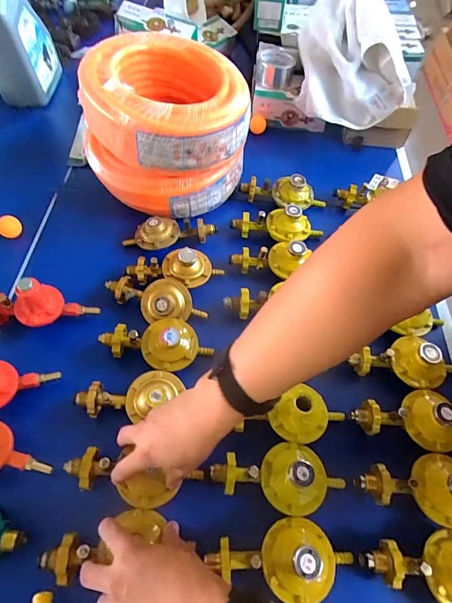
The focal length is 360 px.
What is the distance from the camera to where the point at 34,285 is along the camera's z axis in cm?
54.7

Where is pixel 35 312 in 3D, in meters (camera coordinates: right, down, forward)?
(-0.294, 0.017, 0.564)

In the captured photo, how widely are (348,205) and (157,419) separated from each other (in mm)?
576

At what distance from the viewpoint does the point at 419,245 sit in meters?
0.243

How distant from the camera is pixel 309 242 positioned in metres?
0.715

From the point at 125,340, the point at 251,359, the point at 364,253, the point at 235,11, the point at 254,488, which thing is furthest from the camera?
the point at 235,11

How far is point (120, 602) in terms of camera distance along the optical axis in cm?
33.3

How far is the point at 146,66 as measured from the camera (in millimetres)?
678

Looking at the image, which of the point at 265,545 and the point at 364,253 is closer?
the point at 364,253

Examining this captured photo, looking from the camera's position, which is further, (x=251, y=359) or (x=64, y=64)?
(x=64, y=64)

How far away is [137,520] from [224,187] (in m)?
0.557

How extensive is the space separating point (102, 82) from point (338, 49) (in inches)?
19.59

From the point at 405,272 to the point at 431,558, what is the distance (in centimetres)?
37.1

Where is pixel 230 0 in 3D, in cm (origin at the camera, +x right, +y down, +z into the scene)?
(1.5, -93.1, 112.9)

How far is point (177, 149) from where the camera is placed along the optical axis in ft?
1.895

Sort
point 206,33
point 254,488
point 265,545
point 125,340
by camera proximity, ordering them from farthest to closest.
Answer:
point 206,33, point 125,340, point 254,488, point 265,545

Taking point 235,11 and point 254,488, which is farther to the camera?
point 235,11

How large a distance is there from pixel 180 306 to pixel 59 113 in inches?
29.69

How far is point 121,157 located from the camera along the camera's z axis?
2.045ft

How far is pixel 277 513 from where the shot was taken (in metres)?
0.449

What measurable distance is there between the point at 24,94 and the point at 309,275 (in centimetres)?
97.3

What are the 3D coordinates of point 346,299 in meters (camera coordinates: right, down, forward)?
(0.090, -0.001, 0.272)

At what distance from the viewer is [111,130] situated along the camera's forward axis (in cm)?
58.6
